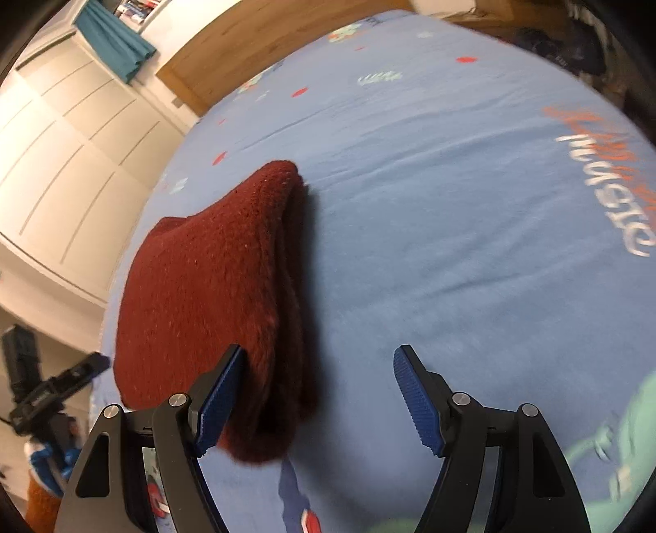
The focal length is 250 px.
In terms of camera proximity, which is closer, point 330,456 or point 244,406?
point 244,406

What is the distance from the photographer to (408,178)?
8.38 inches

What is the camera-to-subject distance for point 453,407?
0.226 ft

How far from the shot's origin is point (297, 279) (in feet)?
0.71

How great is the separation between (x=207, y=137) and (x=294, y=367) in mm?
951

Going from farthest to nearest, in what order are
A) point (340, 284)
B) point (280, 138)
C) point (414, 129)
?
point (280, 138) → point (414, 129) → point (340, 284)

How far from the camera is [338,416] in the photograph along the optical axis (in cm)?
15.1

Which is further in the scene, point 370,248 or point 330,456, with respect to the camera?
point 370,248

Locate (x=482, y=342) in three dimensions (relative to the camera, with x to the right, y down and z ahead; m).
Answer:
(0.096, 0.037, 0.128)

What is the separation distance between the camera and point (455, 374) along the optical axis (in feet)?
0.42

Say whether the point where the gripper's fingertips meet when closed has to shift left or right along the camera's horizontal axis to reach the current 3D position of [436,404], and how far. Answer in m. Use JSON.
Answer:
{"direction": "right", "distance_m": 0.037}

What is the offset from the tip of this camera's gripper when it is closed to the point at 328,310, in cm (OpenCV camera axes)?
(0.3, -1.3, 6.4)

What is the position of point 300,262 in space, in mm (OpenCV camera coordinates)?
(-21, -17, 228)

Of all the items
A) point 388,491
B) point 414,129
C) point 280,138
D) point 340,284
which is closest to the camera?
point 388,491

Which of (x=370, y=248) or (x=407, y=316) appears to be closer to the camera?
(x=407, y=316)

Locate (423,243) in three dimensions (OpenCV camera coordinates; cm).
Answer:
(7.5, -2.8, 17.8)

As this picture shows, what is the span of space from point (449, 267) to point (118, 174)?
1.72 m

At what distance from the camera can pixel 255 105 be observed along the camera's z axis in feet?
2.14

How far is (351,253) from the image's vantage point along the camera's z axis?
0.679ft

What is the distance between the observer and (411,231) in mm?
188

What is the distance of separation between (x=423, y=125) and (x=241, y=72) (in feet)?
5.30

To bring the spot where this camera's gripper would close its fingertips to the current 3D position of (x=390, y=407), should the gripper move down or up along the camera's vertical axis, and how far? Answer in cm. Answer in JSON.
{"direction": "down", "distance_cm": 4.2}

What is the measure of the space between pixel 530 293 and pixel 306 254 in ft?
0.61

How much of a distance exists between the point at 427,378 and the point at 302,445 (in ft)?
0.38

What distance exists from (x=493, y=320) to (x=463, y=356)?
3.0 cm

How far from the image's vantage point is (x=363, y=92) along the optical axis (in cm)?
35.0

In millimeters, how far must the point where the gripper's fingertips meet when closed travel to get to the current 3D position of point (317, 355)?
54
